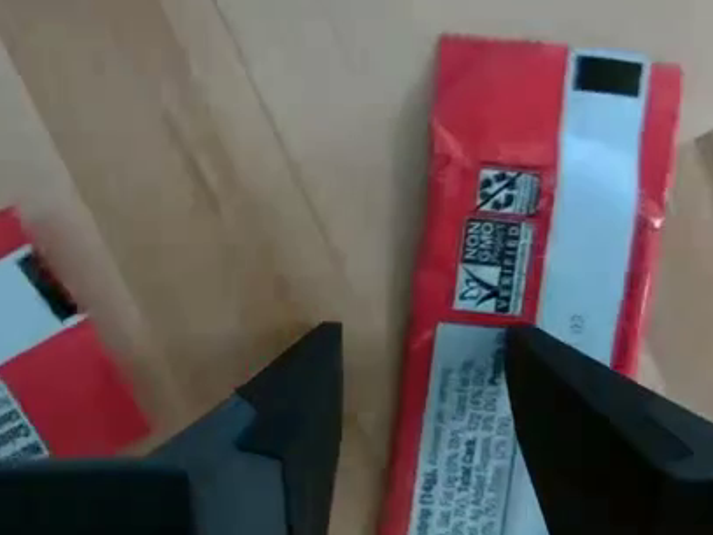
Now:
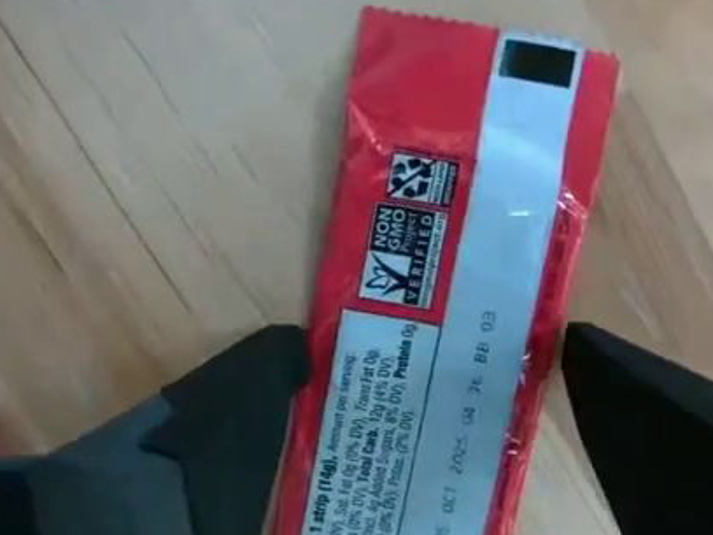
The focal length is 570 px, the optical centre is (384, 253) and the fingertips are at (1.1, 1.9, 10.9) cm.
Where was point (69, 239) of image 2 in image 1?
[232, 187]
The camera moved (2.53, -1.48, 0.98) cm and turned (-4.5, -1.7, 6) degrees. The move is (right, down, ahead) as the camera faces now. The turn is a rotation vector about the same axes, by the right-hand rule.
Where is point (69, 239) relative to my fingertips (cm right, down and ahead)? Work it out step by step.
Match in image 1: (232, 187)
Lens distortion: small
With the camera's turn undone = (232, 187) rotated by (4.5, 1.7, -6) degrees = (240, 157)
Disparity in x = 240 - 69 = 171 px
Pixels from centre = 240 - 384 = -144 px
Depth = (focal length * move right - pixels from centre * move ahead) / disparity = (570 * 2.53 - (-144) * 0.98) / 171 = (1442.1 - (-141.12)) / 171 = 1583.22 / 171 = 9.3 cm
Right of the camera = (x - centre x) * depth / focal length = (69 - 384) * 9.3 / 570 = -5.1 cm
Down from the camera = (y - centre y) * depth / focal length = (239 - 253) * 9.3 / 570 = -0.2 cm
Offset = (right, down, depth) - fingertips = (-5.1, -0.2, 9.3) - (1.1, 1.9, 10.9) = (-6.2, -2.1, -1.6) cm
Between the fingers? no
